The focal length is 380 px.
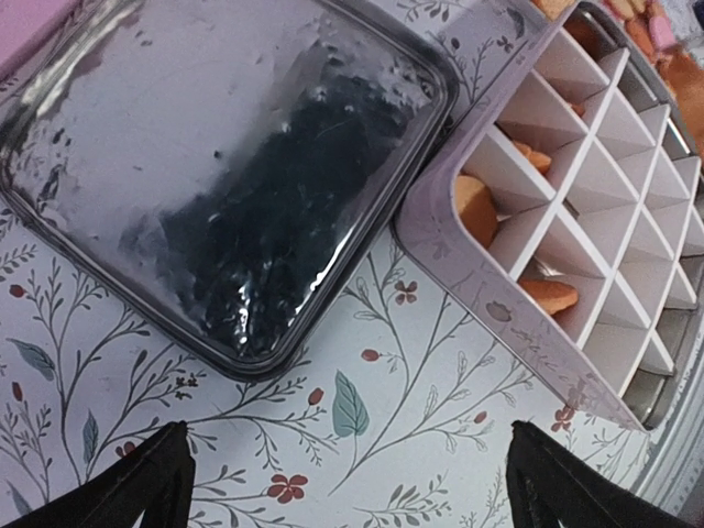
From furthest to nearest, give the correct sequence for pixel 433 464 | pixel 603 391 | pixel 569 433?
pixel 569 433, pixel 433 464, pixel 603 391

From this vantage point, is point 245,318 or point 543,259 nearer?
point 245,318

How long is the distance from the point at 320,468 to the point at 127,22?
0.24 meters

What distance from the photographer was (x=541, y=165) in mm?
143

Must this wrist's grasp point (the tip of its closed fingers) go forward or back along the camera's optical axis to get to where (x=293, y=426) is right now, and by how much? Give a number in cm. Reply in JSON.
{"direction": "forward", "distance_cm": 6.2}

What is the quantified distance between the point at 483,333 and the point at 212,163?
0.15 m

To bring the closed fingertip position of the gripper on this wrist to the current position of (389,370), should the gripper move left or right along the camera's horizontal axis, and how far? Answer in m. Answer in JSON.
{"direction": "right", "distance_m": 0.019}

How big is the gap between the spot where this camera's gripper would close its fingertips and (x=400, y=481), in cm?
9.7

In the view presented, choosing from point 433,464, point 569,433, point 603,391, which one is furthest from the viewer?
point 569,433

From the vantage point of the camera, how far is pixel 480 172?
15.1 centimetres

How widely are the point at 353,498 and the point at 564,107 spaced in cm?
20.9

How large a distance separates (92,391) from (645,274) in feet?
0.95

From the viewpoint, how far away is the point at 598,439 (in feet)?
0.64

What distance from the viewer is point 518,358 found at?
18.0 cm

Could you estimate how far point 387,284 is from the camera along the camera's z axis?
0.555 feet

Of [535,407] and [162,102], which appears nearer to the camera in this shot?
[162,102]

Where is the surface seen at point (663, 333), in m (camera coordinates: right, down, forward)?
(0.195, 0.046, 0.172)

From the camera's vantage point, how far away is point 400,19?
0.591ft

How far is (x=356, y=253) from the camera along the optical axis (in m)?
0.16

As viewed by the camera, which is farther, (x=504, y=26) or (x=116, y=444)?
(x=504, y=26)

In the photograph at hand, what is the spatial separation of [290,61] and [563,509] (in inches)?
7.74

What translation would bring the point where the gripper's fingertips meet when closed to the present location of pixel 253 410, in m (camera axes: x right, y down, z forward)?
(-0.042, 0.015, 0.059)

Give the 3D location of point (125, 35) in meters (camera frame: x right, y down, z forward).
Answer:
(-0.114, -0.114, 0.145)

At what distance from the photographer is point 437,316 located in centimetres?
17.3

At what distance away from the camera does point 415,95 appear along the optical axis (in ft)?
0.57

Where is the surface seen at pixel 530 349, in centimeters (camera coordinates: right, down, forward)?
(8.6, 4.3, 16.0)

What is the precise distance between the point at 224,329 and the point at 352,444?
0.08 meters
